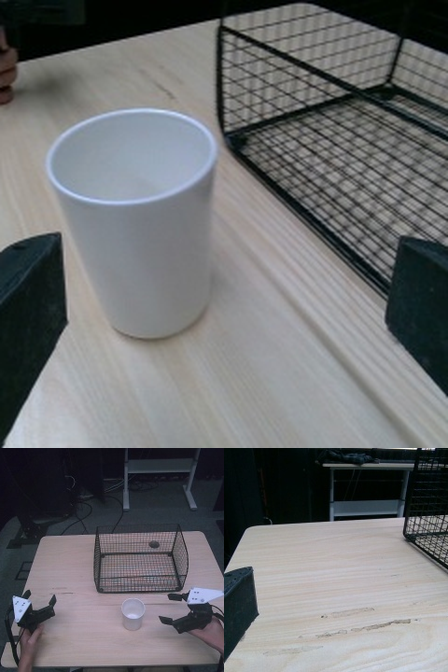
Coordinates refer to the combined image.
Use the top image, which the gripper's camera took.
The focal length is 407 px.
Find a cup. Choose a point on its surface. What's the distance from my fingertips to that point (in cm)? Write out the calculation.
Where the fingertips would meet: pixel (217, 247), depth ≈ 11.2 cm
Cup: pixel (135, 224), depth ≈ 15.6 cm
Forward = object depth - fingertip depth = 15.6 - 11.2 = 4.4 cm
Right of the fingertips ≈ -2.8 cm
Down from the fingertips ≈ -0.6 cm
Straight-line distance = sqrt(forward^2 + right^2 + down^2) = sqrt(4.4^2 + (-2.8)^2 + (-0.6)^2) = 5.2 cm
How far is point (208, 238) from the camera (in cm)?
19.5
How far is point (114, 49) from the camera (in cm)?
54.1
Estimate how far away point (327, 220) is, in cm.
28.5
